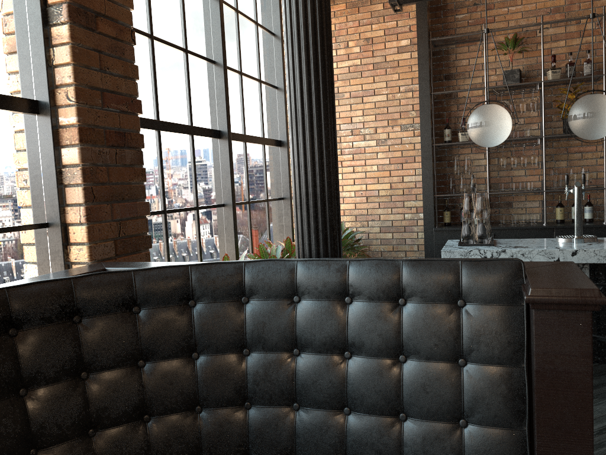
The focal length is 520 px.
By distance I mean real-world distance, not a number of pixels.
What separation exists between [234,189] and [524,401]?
9.54ft

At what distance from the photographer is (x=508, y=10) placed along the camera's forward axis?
5.86 m

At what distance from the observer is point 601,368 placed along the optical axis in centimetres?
386

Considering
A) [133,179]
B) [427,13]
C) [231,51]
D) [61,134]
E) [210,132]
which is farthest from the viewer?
[427,13]

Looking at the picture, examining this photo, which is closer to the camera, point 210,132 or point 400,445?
point 400,445

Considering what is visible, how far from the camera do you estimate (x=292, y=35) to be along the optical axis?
7.02 feet

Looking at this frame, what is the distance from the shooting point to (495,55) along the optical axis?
5950 millimetres

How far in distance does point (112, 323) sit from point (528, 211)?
17.6 feet

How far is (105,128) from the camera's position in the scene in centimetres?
255

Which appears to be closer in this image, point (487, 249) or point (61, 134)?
point (61, 134)

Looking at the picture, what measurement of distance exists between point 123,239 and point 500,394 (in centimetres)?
189

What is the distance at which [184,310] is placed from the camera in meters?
1.76

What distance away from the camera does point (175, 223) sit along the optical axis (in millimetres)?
3423

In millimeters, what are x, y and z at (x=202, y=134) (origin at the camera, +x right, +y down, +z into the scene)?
(-715, -664, 3740)

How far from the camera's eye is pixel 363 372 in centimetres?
164

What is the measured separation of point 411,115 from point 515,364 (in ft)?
15.5

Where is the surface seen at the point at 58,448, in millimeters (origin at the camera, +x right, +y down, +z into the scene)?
(-714, 647, 1536)

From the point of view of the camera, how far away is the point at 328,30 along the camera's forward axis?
2163 mm

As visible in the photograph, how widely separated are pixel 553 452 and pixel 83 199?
207 centimetres

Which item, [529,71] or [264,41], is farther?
[529,71]

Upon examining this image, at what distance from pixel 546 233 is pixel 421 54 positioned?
7.72ft

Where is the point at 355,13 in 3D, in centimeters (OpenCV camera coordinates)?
(60, -245, 603)

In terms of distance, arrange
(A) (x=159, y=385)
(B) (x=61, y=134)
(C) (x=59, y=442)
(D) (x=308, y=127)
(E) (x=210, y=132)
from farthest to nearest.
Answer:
(E) (x=210, y=132) > (B) (x=61, y=134) > (D) (x=308, y=127) > (A) (x=159, y=385) > (C) (x=59, y=442)
